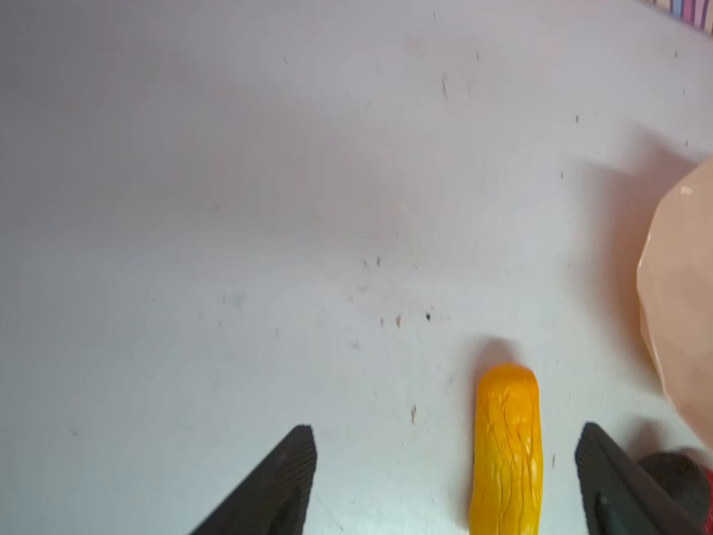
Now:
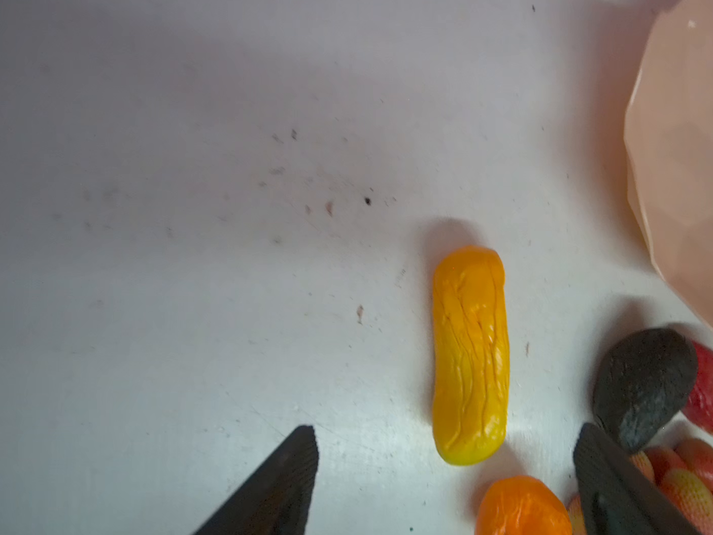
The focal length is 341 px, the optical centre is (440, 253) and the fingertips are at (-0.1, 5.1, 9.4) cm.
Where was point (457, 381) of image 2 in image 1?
[496, 488]
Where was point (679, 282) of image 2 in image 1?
[687, 409]
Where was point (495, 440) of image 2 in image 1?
out of view
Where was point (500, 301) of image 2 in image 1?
[536, 416]
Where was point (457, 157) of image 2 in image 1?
[500, 285]
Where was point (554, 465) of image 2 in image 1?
out of view
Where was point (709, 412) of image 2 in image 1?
out of view
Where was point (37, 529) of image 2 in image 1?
out of view
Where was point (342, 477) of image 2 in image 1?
out of view
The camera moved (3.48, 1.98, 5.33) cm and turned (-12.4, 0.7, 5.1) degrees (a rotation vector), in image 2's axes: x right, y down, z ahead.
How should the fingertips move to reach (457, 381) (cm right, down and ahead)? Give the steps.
In image 1: (496, 488)
Lens distortion: small
With the camera's turn undone = (496, 488) rotated by (12.4, -0.7, -5.1) degrees = (501, 387)
Parallax in x = 501 - 457 = 44 px
Pixels from centre = 501 - 440 = 61 px
Depth = (focal length · move right - pixels from centre · move ahead) / parallax = (341 · 3.48 - 61 · 5.33) / 44 = (1186.68 - 325.13) / 44 = 861.55 / 44 = 19.6 cm
Right of the camera ≈ 1.0 cm
Down from the camera ≈ 6.9 cm
From the fingertips = (right, down, depth) - fingertips = (1.0, 6.9, 19.6) - (-0.1, 5.1, 9.4) = (1.1, 1.8, 10.2) cm
Would closing now pinch that exact spot? no
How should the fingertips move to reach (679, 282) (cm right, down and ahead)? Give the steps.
In image 1: (687, 409)
Lens distortion: small, but non-square pixels can throw off triangulation
Depth by eye ≈ 23.9 cm
Right of the camera = (x - centre x) · depth / focal length = (679 - 440) · 23.9 / 341 = 16.8 cm
Down from the camera = (y - centre y) · depth / focal length = (282 - 253) · 23.9 / 341 = 2.0 cm
From the fingertips = (right, down, depth) - fingertips = (16.8, 2.0, 23.9) - (-0.1, 5.1, 9.4) = (16.9, -3.1, 14.5) cm
Would closing now pinch that exact spot? no
